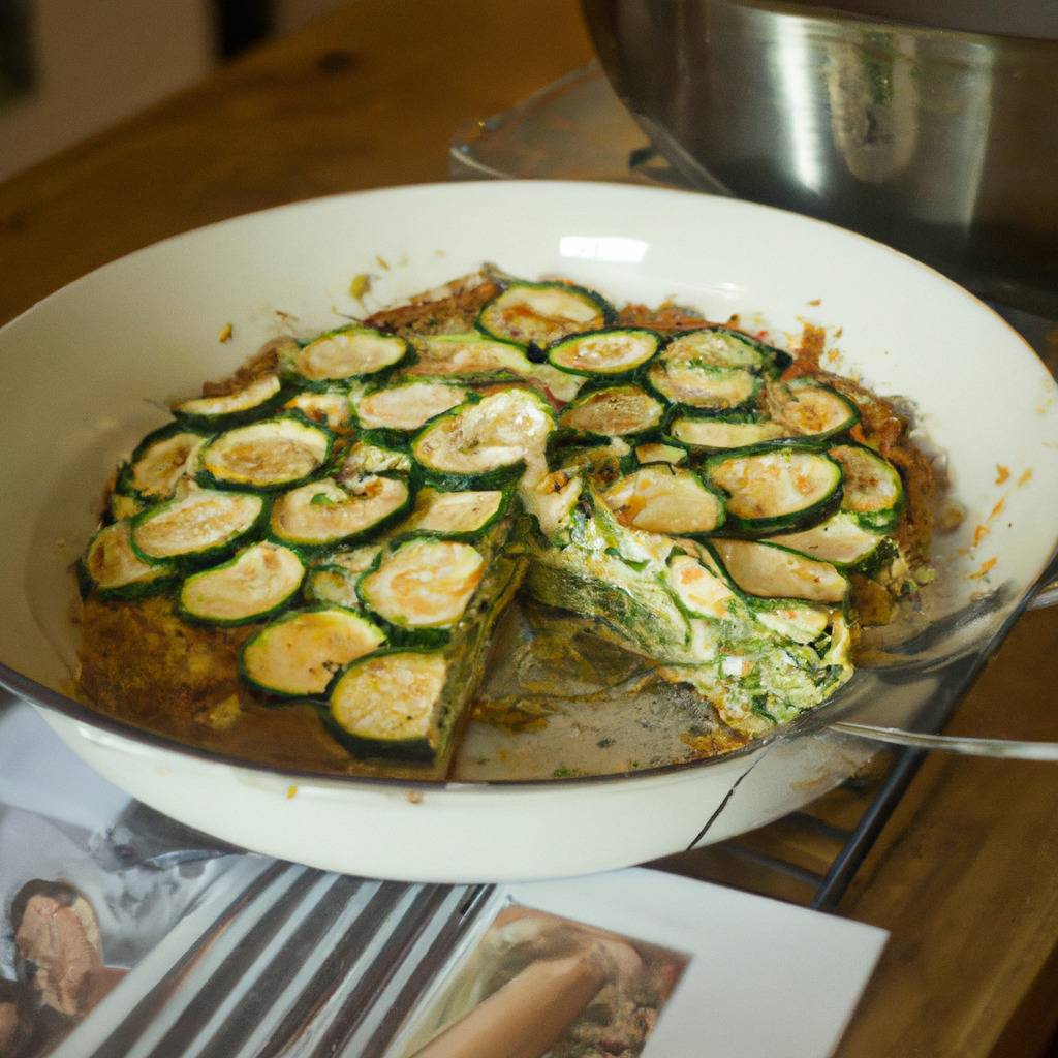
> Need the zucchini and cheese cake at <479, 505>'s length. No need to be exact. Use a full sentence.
In real life, the zucchini and cheese cake at <479, 505> is about 225 millimetres long.
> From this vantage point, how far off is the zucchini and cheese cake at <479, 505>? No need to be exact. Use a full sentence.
The zucchini and cheese cake at <479, 505> appears at a camera distance of 475 millimetres.
